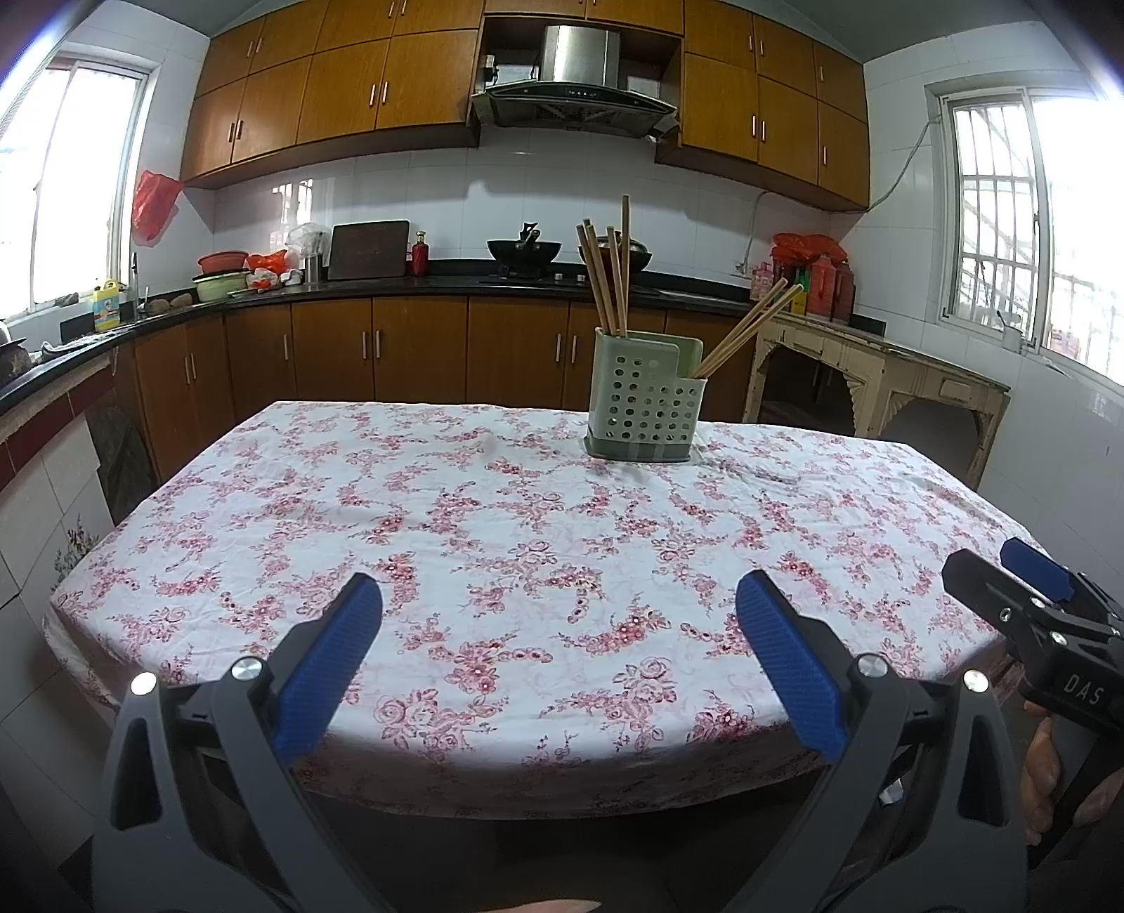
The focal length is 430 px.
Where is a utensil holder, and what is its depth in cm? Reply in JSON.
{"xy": [645, 404], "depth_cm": 48.4}
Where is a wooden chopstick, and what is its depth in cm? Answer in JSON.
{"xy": [751, 331], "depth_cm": 43.7}
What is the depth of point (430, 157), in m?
1.721
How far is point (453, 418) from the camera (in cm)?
59.0
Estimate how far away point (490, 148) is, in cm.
172.9
